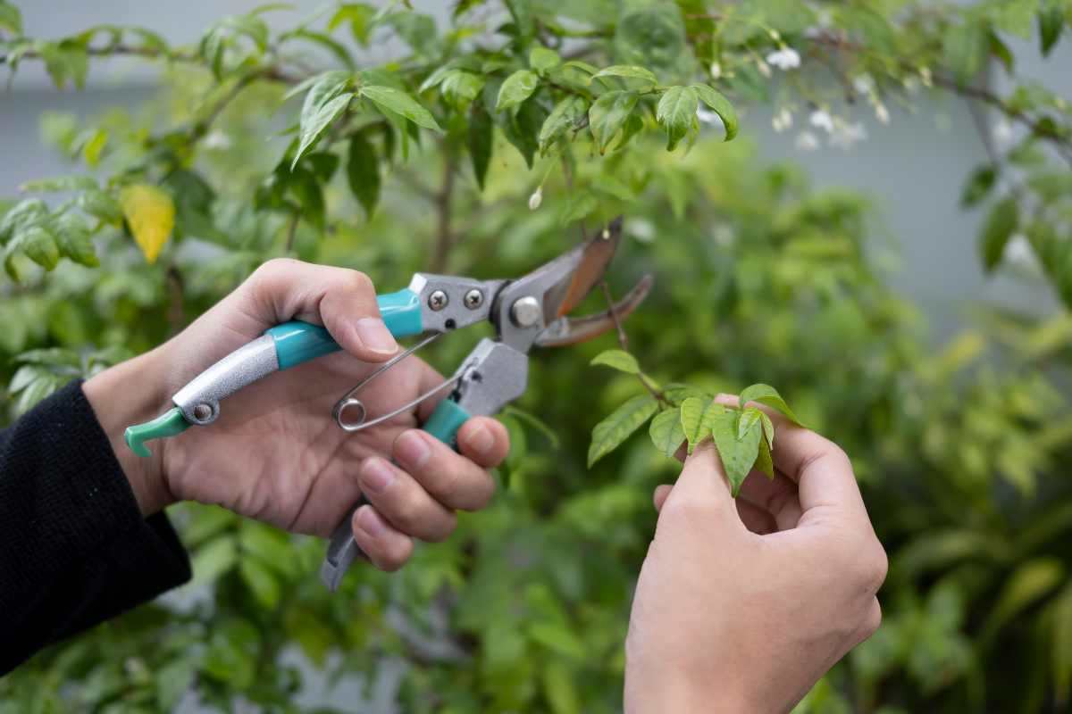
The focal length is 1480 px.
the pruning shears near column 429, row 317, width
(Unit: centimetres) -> About 6.3 cm.
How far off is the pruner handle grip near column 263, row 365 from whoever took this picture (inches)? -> About 20.3 in.
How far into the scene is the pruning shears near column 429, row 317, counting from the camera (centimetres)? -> About 54.8 cm.
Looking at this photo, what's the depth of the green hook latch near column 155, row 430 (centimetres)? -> About 50.4 cm.
